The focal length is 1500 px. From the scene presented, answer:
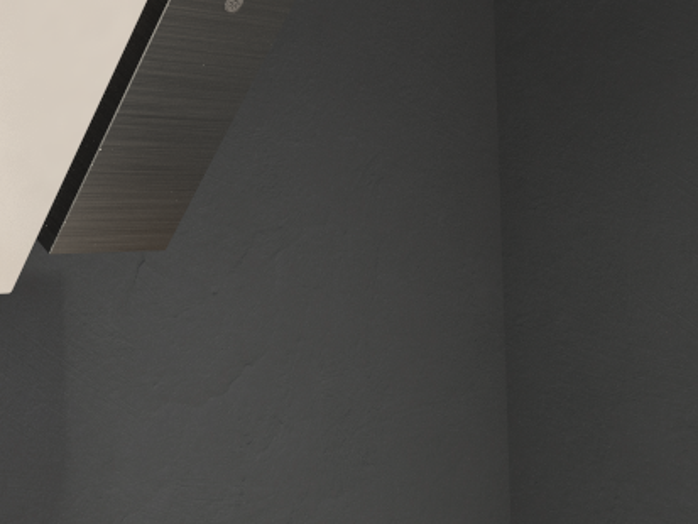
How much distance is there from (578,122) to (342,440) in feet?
1.02

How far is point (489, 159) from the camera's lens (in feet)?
3.91

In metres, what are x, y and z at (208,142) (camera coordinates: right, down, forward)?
(-0.07, -0.06, 0.77)

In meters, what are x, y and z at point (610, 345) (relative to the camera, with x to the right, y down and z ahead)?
(0.20, 0.06, 1.14)

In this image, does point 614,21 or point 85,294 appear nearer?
point 85,294

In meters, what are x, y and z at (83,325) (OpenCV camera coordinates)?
(-0.15, 0.04, 0.87)

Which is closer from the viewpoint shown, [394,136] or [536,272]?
[394,136]

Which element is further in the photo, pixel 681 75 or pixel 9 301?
pixel 681 75

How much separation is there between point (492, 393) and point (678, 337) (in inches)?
6.2

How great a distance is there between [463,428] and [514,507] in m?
0.09

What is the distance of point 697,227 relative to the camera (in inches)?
43.1

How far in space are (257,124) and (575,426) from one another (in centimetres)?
37

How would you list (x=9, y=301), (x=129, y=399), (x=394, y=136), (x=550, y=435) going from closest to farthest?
(x=9, y=301) → (x=129, y=399) → (x=394, y=136) → (x=550, y=435)

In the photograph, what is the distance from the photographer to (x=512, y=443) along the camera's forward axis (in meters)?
1.20

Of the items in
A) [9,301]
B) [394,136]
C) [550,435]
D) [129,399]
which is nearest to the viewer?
[9,301]

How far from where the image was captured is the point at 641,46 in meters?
1.12

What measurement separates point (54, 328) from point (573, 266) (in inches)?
18.2

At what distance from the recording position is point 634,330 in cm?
113

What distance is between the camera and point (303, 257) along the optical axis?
1018mm

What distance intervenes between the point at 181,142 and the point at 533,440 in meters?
0.53

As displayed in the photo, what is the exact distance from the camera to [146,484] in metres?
0.90

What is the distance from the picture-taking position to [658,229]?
1115 mm

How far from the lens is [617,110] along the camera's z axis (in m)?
1.13
